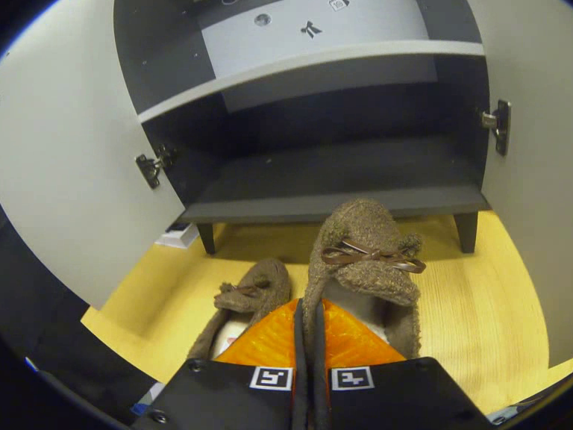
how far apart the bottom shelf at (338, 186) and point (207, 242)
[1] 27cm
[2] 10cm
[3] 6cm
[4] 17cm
[1]
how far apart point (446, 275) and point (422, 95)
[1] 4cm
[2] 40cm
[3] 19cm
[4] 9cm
[2]
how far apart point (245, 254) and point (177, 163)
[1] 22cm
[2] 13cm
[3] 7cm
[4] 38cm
[1]
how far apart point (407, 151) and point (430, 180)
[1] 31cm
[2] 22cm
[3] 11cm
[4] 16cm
[3]
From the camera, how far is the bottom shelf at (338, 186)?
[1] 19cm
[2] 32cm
[2]
